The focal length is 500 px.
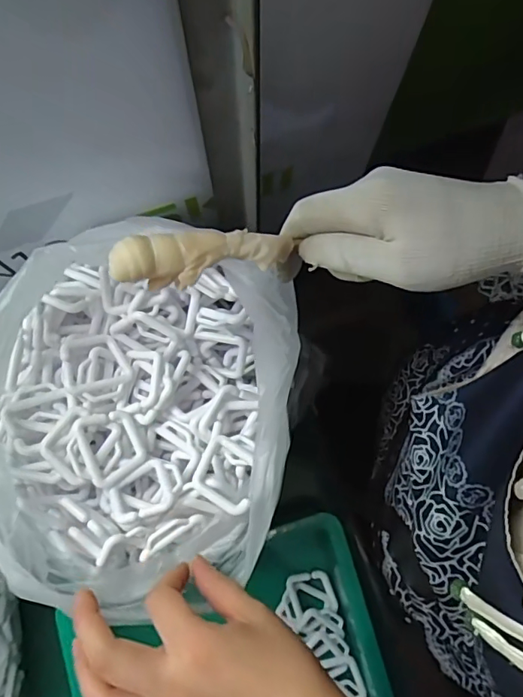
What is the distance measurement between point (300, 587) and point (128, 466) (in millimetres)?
252

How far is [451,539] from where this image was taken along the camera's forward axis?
1.010 feet

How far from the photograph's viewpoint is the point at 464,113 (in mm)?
584

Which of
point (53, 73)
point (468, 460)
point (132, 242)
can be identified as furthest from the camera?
point (53, 73)

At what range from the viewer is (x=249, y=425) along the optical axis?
395mm

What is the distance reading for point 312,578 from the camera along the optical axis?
0.523 m

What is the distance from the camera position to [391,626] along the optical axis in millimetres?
540

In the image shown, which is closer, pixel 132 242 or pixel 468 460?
pixel 132 242

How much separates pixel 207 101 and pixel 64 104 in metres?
0.108

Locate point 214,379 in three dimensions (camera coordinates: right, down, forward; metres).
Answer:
(-0.040, 0.026, 0.424)

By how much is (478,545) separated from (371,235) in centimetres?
19.8

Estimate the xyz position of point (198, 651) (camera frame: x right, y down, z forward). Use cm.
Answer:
(-3.5, 16.7, 27.7)

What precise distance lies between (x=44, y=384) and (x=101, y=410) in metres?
0.047

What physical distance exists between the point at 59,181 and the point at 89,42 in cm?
10.1

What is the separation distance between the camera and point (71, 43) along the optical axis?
0.306 m

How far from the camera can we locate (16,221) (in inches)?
15.28

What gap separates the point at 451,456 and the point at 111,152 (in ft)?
1.026

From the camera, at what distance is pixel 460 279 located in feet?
0.906

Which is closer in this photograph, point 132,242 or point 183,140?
point 132,242

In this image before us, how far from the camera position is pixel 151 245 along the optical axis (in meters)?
0.261

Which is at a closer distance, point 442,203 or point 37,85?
point 442,203

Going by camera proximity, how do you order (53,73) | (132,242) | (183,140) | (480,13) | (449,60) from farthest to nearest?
1. (449,60)
2. (480,13)
3. (183,140)
4. (53,73)
5. (132,242)

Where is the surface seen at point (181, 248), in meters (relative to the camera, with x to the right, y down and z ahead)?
(-0.042, -0.052, 0.265)
